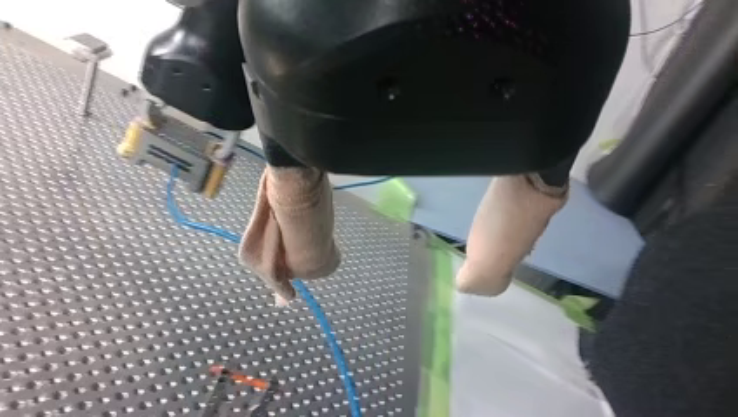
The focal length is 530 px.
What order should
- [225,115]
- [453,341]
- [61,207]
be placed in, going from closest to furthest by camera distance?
[225,115]
[61,207]
[453,341]

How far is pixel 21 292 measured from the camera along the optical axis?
47.2 centimetres

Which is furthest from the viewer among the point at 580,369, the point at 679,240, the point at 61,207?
the point at 580,369

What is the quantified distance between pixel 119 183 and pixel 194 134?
38.2 cm

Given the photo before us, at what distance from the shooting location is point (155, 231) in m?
0.619

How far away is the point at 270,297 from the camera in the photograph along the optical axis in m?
0.618

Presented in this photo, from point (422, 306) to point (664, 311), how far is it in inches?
14.24

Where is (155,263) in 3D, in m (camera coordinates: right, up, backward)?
(-0.239, -0.042, -0.579)

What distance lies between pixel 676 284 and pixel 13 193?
0.857m

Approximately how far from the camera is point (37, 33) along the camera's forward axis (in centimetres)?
87.8

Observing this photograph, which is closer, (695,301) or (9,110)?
(9,110)

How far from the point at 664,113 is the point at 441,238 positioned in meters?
0.662

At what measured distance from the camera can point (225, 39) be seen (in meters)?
0.287

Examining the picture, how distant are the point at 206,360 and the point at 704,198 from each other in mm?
1053

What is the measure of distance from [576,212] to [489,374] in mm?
648

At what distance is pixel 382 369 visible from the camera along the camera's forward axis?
1.989ft

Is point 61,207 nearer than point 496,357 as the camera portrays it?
Yes

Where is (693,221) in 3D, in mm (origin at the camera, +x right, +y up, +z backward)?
(471, 5, -785)

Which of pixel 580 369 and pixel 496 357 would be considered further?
pixel 580 369

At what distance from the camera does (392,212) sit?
3.137ft

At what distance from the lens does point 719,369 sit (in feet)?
2.237

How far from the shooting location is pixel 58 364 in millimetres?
432

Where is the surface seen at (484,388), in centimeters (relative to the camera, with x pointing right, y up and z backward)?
(13.9, -20.8, -67.4)
